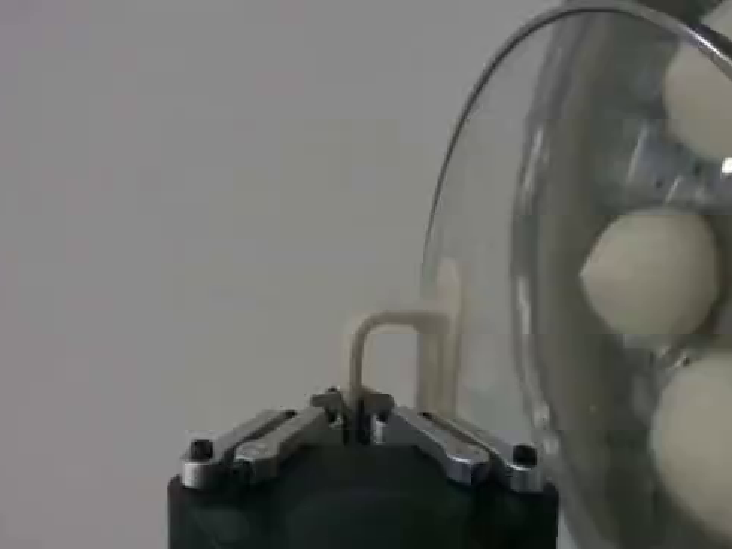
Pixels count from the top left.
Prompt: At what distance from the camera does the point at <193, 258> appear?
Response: approx. 0.491 m

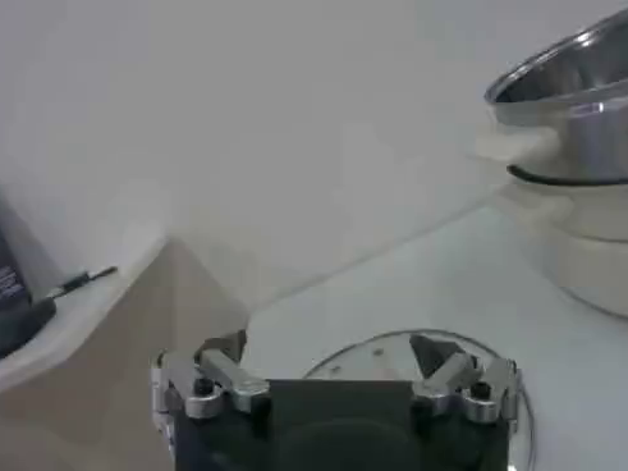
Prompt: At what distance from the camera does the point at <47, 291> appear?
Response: approx. 0.751 m

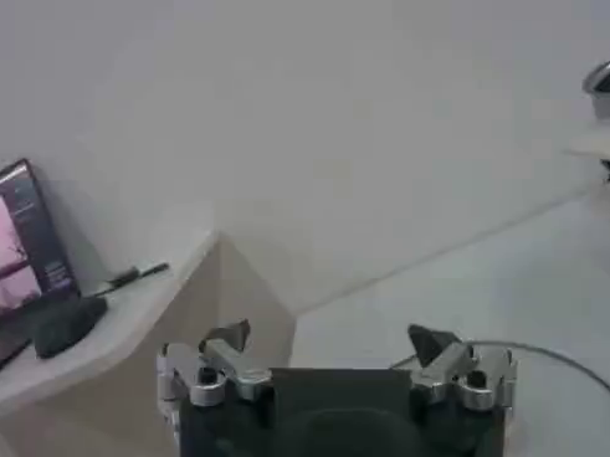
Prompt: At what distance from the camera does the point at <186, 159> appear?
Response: approx. 0.662 m

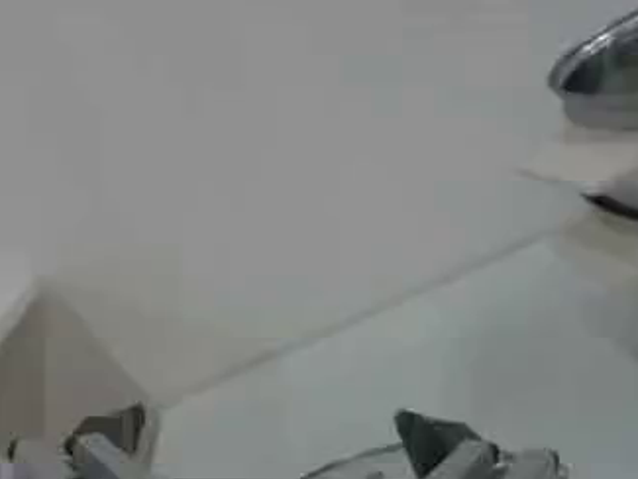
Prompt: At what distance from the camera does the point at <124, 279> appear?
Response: approx. 0.699 m

